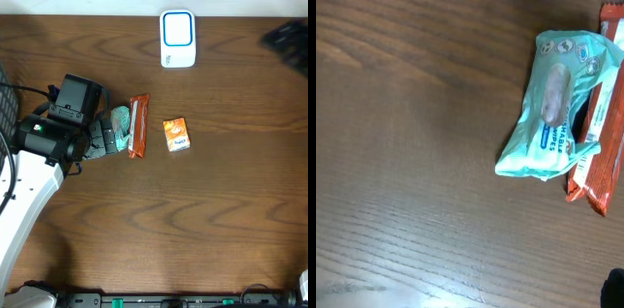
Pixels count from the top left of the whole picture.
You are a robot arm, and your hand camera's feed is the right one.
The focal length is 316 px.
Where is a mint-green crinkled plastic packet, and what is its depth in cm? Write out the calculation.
Position in the image: (556, 107)
Edges: (541, 179), (587, 32)
Apparent size = sqrt((587 - 541)**2 + (179 - 32)**2) = 154 px
Physical size ~ 11.1 cm
Depth = focal length * physical size / apparent size = 316 * 11.1 / 154 = 22.8 cm
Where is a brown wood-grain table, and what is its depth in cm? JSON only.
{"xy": [362, 174], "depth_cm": 27.1}
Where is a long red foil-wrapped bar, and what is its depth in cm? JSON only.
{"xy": [619, 107], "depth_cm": 23.2}
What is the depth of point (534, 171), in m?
0.243
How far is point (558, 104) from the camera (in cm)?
22.6
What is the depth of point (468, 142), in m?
0.269
